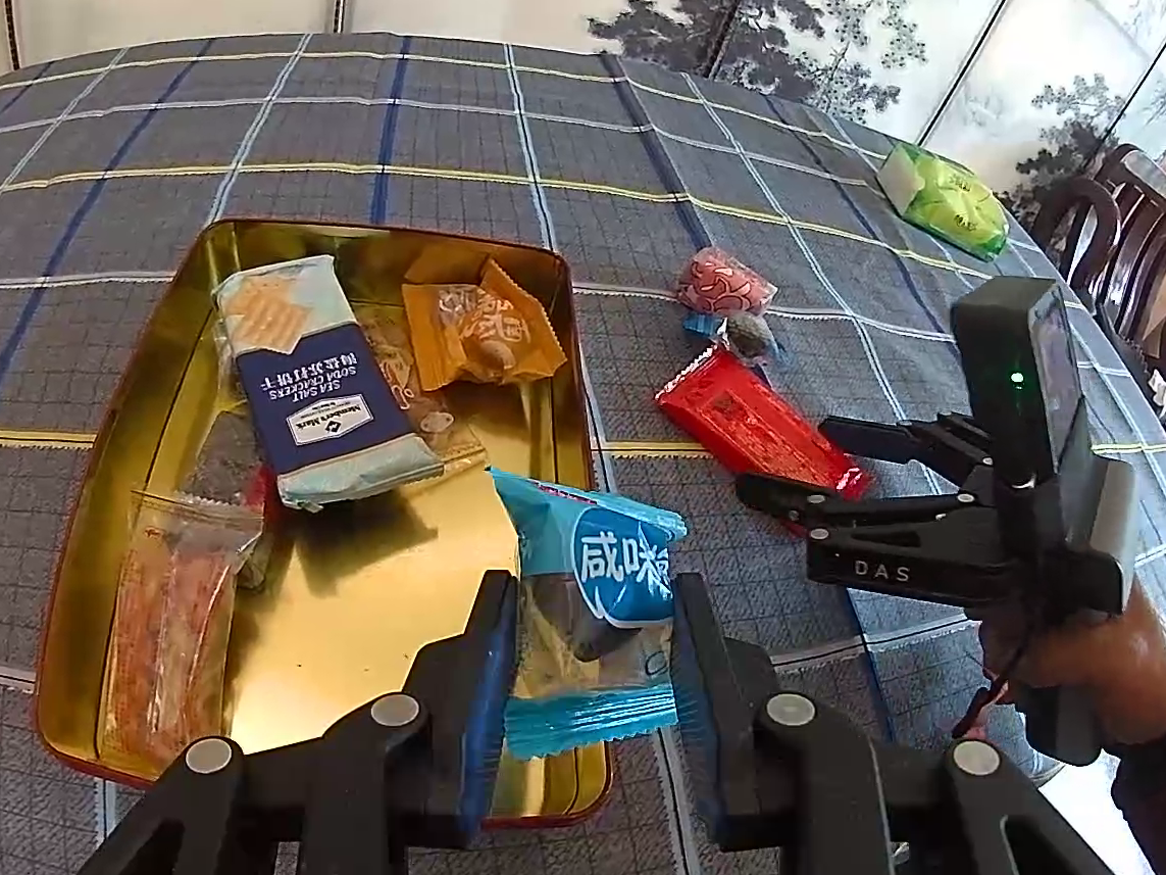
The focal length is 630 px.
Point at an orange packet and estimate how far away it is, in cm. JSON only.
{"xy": [483, 335], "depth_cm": 26.5}
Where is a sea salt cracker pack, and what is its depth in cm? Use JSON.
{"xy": [314, 381], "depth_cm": 21.7}
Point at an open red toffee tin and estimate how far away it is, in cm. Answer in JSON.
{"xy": [90, 524], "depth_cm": 15.9}
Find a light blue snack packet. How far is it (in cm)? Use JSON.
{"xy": [600, 605], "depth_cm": 11.4}
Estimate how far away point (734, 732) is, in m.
0.076
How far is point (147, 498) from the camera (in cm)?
18.0
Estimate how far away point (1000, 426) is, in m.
0.174
